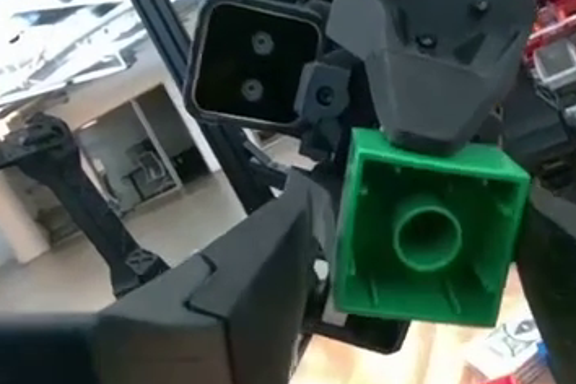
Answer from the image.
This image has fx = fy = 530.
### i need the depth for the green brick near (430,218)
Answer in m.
0.106 meters

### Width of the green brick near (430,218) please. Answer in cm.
3.3 centimeters

